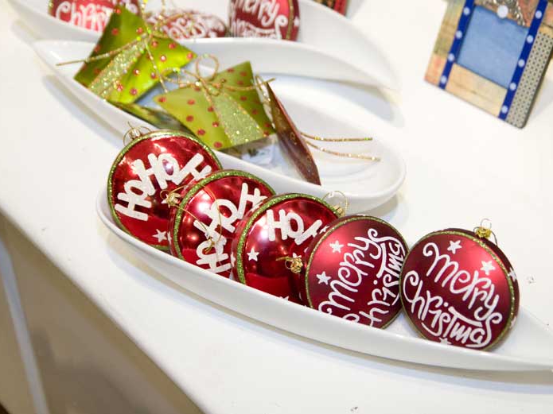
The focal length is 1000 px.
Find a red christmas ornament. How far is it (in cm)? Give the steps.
Position in the image: (460, 289)
Opposite edges: (420, 241), (500, 338)
Apparent span = √((500 - 420)² + (338 - 241)²) = 126 px
Real span ≈ 8.2 cm
Depth = focal length · real span / apparent span = 1000 · 8.2 / 126 = 65.1 cm
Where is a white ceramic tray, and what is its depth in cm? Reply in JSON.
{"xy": [355, 335], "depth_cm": 65.3}
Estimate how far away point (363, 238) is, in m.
0.67
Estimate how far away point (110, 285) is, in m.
0.72
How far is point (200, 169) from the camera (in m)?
0.74
